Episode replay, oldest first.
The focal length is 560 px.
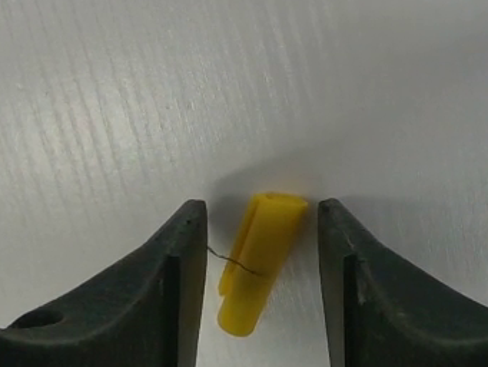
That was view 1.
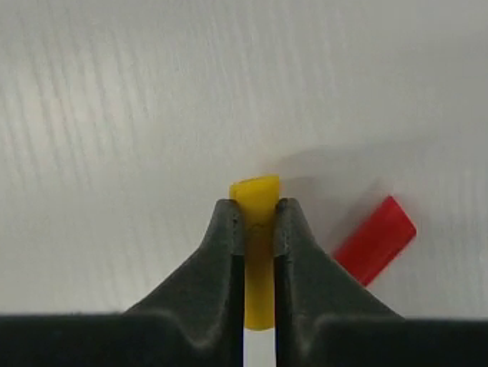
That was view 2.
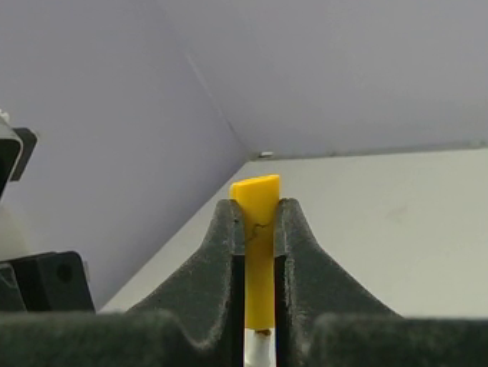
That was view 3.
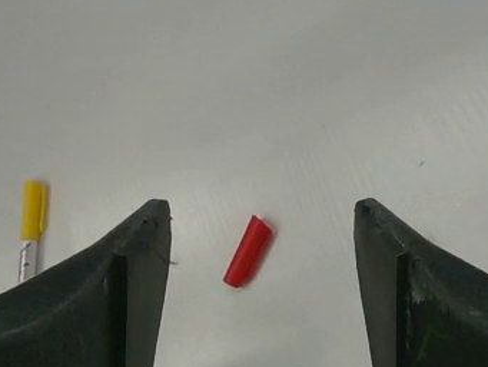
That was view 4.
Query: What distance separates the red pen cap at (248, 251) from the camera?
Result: Approx. 0.322 m
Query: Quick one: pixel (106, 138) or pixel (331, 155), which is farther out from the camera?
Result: Pixel (106, 138)
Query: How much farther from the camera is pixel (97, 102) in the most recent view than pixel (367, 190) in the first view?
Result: 0.250 m
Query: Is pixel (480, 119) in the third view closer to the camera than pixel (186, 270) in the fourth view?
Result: Nope
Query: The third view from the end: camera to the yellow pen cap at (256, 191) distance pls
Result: Approx. 0.142 m
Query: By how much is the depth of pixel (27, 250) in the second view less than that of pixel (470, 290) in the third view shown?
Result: 0.296 m
